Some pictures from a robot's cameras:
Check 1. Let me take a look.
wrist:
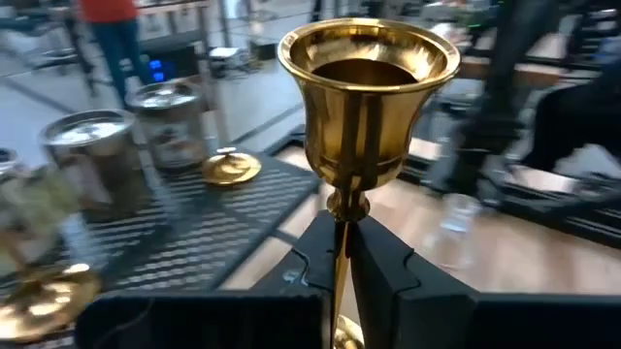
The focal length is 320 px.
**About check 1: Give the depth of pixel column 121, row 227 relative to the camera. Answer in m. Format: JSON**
{"value_m": 0.312}

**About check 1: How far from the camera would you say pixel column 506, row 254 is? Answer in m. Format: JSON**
{"value_m": 0.466}

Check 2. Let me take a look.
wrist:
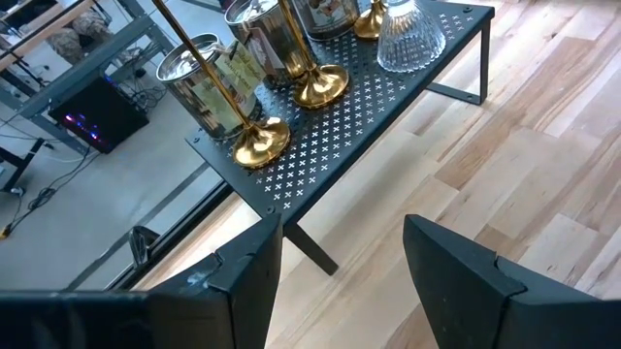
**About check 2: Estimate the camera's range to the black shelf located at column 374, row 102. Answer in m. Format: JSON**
{"value_m": 0.313}

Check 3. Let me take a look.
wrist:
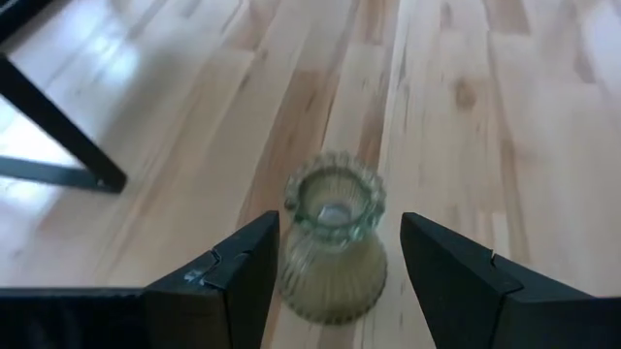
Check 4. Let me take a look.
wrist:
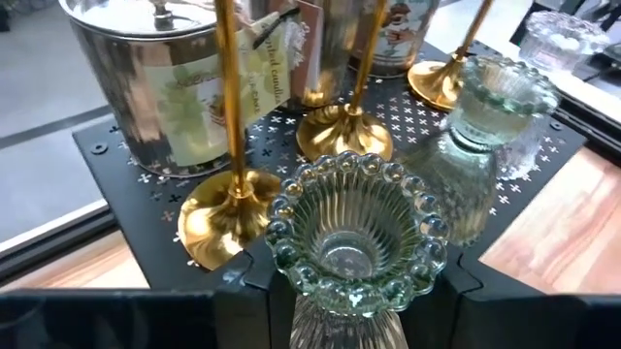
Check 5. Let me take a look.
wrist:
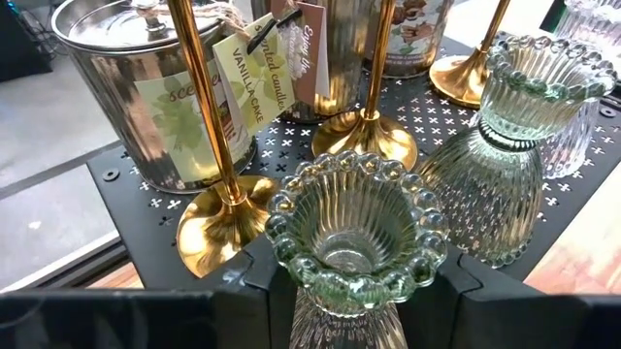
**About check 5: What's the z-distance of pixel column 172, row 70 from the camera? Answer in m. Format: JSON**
{"value_m": 0.122}

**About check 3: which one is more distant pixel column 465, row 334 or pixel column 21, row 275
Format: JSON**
{"value": "pixel column 21, row 275"}

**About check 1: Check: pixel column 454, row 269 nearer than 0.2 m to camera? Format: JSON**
{"value": false}

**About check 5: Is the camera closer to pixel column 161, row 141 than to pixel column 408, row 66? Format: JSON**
{"value": true}

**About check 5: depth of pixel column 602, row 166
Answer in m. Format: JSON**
{"value_m": 0.195}

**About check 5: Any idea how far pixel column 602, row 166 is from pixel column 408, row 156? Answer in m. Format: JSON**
{"value_m": 0.125}

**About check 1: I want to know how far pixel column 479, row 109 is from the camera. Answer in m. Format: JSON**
{"value_m": 0.487}

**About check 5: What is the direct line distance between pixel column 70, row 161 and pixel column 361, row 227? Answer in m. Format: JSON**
{"value_m": 2.017}

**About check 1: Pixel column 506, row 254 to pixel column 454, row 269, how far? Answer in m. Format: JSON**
{"value_m": 0.094}

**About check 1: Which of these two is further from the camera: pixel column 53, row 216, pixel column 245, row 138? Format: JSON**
{"value": "pixel column 245, row 138"}

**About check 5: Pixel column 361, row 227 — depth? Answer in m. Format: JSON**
{"value_m": 0.082}

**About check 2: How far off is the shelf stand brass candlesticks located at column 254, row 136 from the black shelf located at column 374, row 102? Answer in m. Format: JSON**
{"value_m": 0.126}

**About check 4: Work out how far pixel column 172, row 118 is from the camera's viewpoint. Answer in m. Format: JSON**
{"value_m": 0.154}

